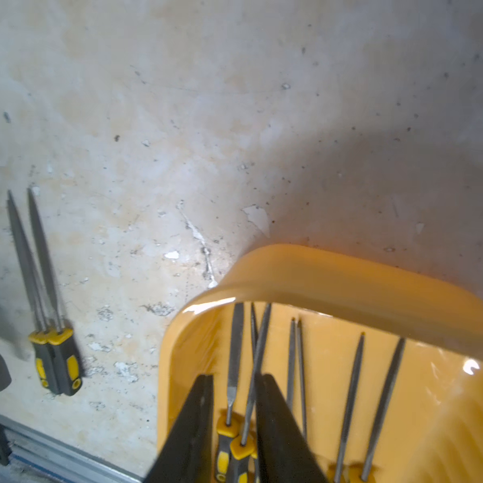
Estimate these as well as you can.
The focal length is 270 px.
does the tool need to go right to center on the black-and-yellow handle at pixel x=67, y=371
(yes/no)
no
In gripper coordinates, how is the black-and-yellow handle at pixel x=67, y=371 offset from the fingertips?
left: 5.5 inches, down: 4.6 inches and forward: 3.9 inches
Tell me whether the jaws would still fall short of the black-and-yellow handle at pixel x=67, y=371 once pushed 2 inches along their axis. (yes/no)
yes
